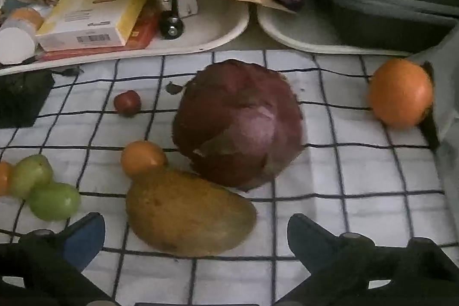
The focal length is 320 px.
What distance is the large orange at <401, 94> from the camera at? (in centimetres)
18.8

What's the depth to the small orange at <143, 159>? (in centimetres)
20.6

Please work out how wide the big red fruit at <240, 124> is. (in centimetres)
7.5

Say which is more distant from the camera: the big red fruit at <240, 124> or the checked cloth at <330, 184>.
checked cloth

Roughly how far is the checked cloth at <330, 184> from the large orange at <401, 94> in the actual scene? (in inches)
3.2

